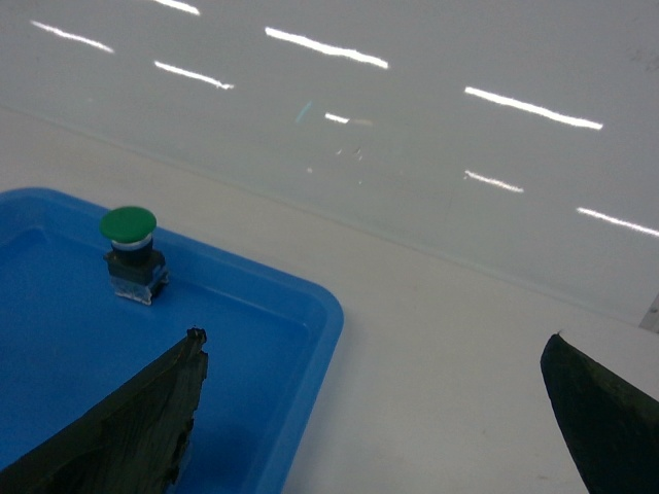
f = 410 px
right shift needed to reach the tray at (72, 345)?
no
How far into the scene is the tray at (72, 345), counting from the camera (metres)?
0.300
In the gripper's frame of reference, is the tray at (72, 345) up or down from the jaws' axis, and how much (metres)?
down 0.137
